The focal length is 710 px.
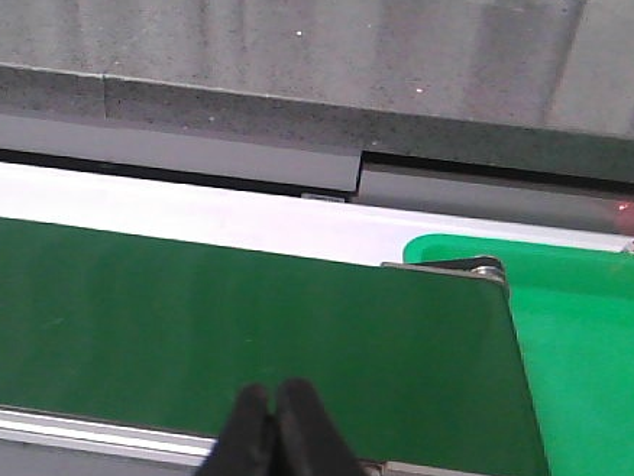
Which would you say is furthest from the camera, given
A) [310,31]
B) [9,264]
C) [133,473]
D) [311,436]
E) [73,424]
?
[310,31]

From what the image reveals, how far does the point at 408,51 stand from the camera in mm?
716

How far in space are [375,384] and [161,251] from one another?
0.160 m

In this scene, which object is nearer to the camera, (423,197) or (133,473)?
(133,473)

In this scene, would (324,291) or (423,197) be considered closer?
(324,291)

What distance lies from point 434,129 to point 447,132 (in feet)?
0.036

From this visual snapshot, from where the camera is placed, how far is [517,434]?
34.7cm

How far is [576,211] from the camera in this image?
64.1 cm

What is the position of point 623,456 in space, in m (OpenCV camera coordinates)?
(0.180, 0.129, 0.434)

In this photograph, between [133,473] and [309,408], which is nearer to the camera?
[309,408]

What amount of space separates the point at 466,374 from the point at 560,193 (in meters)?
0.307

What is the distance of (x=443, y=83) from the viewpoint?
25.77 inches

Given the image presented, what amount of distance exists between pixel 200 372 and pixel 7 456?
0.375 ft

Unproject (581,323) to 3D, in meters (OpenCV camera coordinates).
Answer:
(0.193, 0.063, 0.539)

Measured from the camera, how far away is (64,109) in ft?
1.979

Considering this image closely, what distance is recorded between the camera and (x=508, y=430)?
13.70 inches

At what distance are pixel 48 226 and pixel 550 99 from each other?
17.39 inches

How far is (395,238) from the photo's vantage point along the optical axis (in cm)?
60.9

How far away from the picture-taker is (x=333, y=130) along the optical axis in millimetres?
604

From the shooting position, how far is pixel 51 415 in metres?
0.322

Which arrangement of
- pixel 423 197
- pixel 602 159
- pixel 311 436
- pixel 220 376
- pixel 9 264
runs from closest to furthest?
pixel 311 436 → pixel 220 376 → pixel 9 264 → pixel 602 159 → pixel 423 197

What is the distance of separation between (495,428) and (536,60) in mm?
490

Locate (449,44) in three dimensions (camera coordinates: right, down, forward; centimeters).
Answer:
(13.6, -20.0, 75.1)
